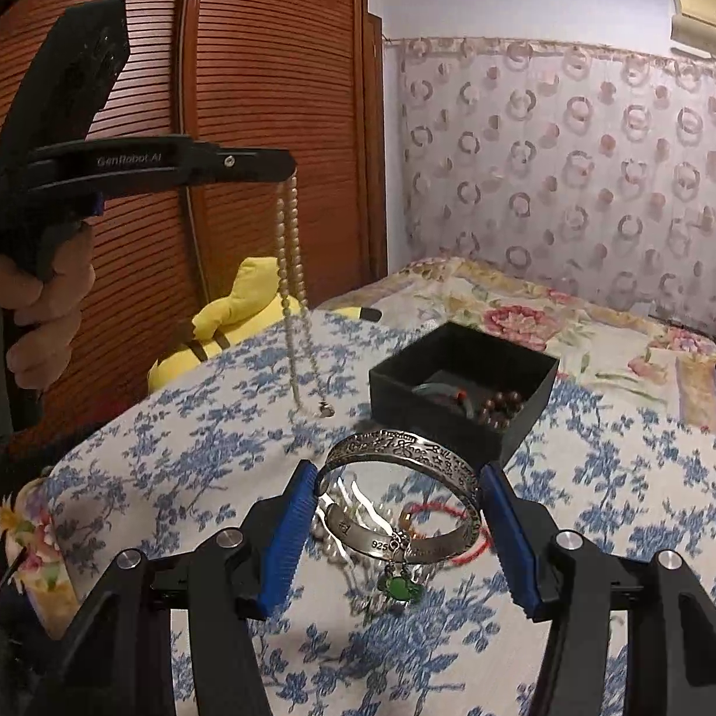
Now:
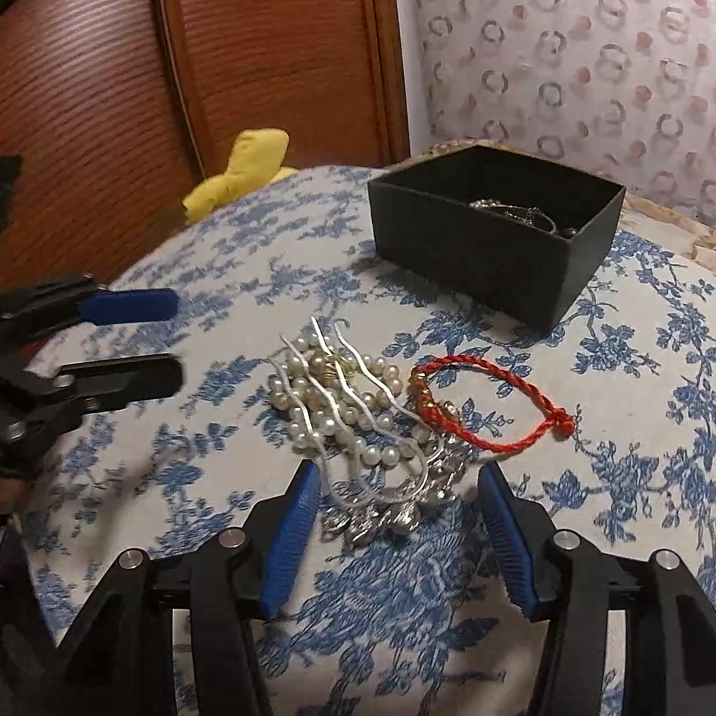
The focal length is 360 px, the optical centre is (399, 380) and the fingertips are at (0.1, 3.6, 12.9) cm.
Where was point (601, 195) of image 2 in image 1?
[540, 367]
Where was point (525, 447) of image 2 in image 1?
[471, 559]
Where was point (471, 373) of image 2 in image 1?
[439, 513]
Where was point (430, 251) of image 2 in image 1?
[411, 425]
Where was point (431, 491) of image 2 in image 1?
[416, 585]
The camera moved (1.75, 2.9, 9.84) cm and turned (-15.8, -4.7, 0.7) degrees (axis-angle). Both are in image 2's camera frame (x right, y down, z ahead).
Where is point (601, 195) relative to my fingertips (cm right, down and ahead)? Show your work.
In image 1: (540, 367)
Lens distortion: too large to triangulate
Estimated depth ≈ 20.1 cm
Right of the camera ≈ 14.4 cm
Down from the camera ≈ -13.2 cm
From the fingertips = (right, down, depth) - fingertips = (14.4, -13.2, 20.1) - (0.1, 3.6, 12.9) = (14.3, -16.8, 7.2) cm
If I closed now, would that point be between the fingertips? no
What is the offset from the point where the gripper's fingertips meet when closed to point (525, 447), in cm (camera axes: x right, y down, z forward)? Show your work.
In image 1: (471, 559)
Lens distortion: too large to triangulate
Estimated depth ≈ 13.8 cm
Right of the camera ≈ 5.1 cm
Down from the camera ≈ 2.7 cm
From the fingertips = (right, down, depth) - fingertips = (5.1, 2.7, 13.8) - (0.1, 3.6, 12.9) = (5.0, -0.9, 0.9) cm
If I closed now, would that point be between the fingertips? maybe
